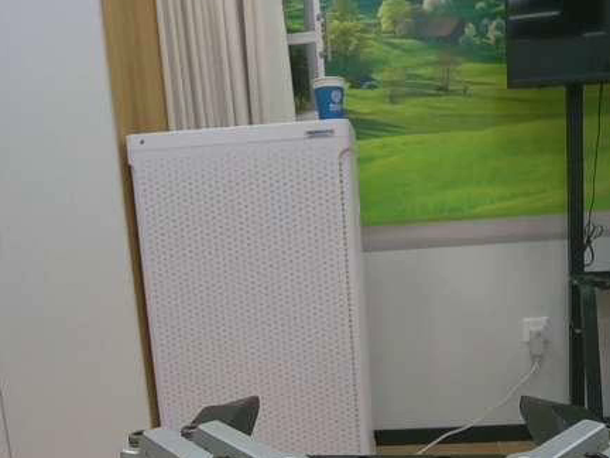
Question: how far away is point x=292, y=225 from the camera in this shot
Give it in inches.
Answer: Somewhere near 54.7 inches.

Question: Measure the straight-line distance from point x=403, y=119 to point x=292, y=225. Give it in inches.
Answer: Roughly 25.4 inches in a straight line.

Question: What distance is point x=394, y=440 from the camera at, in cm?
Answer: 186.9 centimetres, roughly.

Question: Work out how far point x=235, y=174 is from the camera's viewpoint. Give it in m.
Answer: It's 1.402 metres away.

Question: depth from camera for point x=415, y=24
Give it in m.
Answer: The camera is 1.786 metres from point x=415, y=24.

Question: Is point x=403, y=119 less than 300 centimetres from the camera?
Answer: yes

